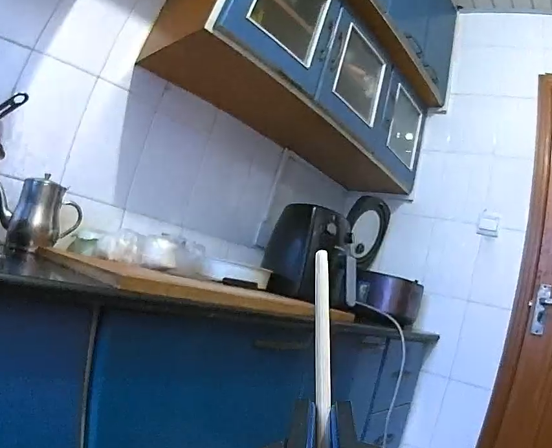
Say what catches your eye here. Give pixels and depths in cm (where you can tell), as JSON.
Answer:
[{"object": "kettle", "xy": [35, 214], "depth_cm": 72.7}, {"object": "pale wooden chopstick", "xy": [323, 331]}, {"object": "air fryer", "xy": [303, 253]}]

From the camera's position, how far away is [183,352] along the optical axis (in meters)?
0.55

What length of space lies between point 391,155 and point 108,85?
969mm

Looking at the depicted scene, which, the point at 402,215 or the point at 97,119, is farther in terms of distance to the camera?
the point at 402,215

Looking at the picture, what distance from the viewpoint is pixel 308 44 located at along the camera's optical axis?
3.302 feet

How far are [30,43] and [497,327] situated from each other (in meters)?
1.65

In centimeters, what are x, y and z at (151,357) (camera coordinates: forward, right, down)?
(50.5, -17.3, 17.3)

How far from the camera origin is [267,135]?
4.417 ft

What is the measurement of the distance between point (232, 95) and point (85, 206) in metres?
0.49

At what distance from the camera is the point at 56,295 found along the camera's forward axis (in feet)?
1.31

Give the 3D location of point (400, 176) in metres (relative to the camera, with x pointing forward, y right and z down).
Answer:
(1.476, 0.466, -0.192)

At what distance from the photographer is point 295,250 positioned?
1.13 metres

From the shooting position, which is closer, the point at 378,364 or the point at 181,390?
the point at 181,390

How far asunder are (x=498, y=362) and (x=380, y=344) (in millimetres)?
529

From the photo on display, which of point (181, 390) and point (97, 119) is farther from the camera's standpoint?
point (97, 119)

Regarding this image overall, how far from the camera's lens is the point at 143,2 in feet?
3.14

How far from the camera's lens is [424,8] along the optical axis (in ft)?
4.48

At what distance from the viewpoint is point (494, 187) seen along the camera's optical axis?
137.4 cm
